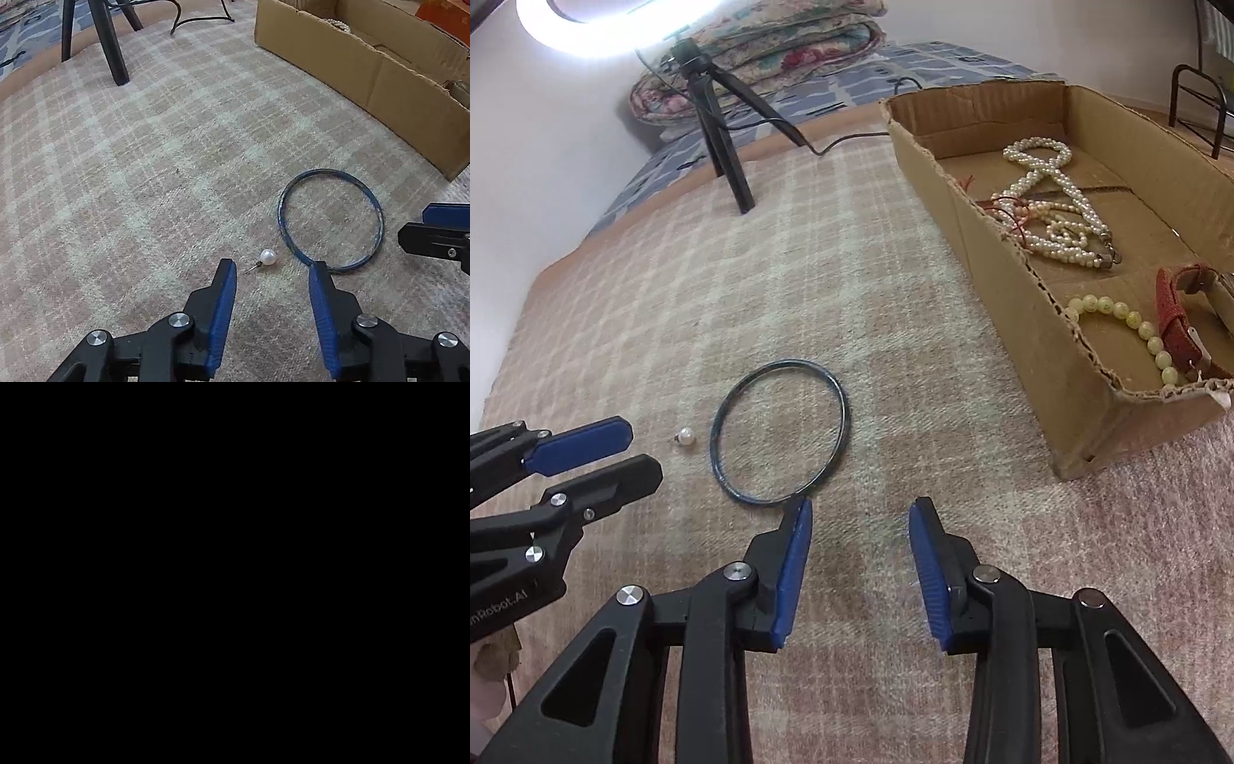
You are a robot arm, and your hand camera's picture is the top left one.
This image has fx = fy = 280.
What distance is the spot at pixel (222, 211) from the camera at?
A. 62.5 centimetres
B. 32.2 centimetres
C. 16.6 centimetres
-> C
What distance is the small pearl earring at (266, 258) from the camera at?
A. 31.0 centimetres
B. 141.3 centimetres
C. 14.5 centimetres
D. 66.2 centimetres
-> C
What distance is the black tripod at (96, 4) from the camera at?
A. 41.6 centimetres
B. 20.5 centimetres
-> B
